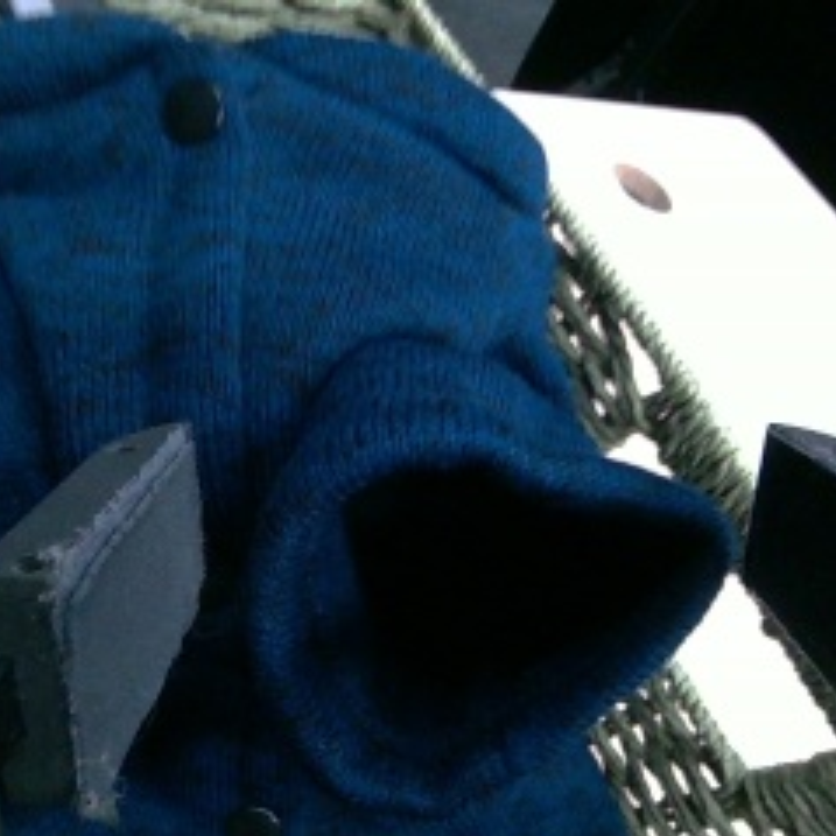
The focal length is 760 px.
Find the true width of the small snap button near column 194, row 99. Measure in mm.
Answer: Maybe 10 mm.
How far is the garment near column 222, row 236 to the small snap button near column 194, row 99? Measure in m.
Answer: That's roughly 0.028 m.
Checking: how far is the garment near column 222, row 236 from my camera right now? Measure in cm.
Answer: Roughly 13.0 cm from the viewpoint.
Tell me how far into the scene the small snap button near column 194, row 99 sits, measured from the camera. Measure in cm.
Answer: Looks like 13.6 cm.
